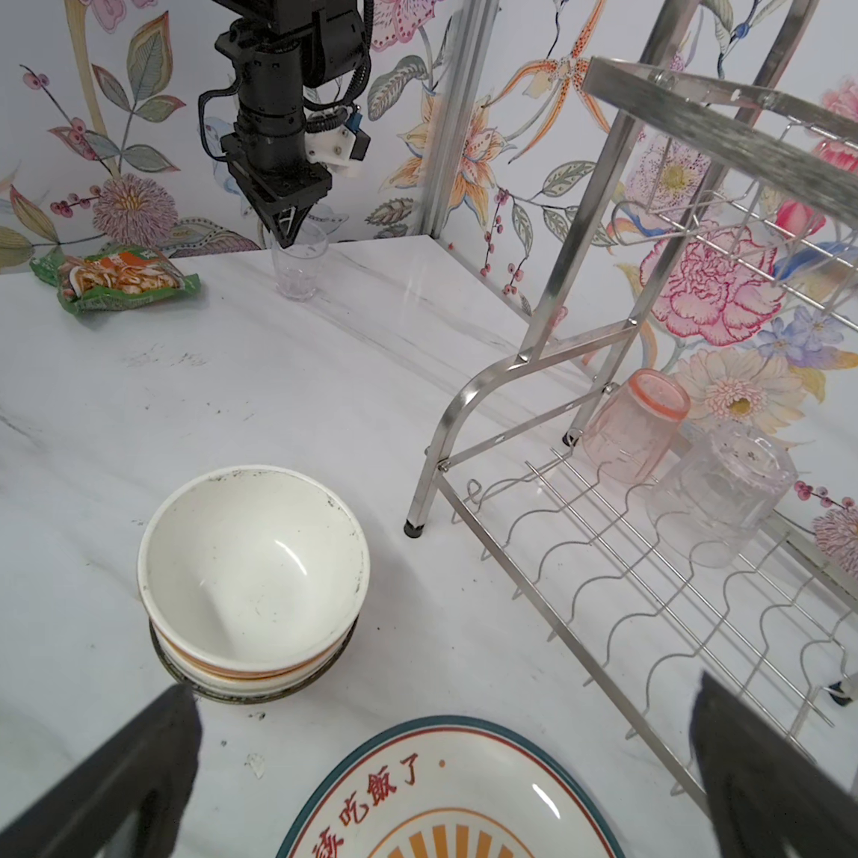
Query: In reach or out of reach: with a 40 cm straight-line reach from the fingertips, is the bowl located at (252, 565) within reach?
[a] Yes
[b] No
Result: [a]
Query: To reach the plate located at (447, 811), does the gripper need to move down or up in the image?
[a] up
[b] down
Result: [b]
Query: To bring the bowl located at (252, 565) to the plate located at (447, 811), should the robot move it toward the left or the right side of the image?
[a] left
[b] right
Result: [b]
